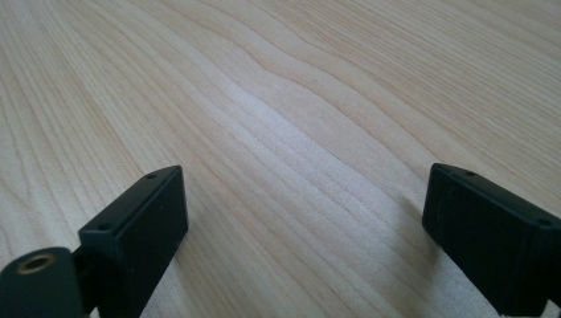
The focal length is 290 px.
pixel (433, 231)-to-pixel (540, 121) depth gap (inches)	1.1
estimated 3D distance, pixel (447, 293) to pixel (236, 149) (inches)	3.5
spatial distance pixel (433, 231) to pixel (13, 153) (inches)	6.2
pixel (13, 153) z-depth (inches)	4.5
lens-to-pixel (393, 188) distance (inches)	4.2
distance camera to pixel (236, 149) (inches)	4.5
